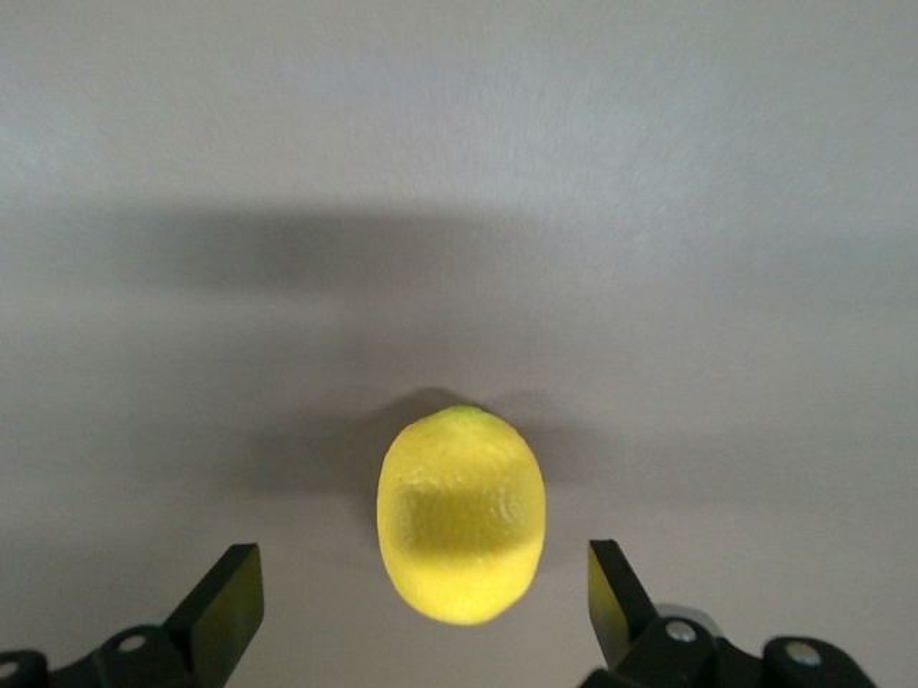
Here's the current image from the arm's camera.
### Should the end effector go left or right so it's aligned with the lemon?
right

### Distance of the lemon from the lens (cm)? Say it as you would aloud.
sixteen centimetres

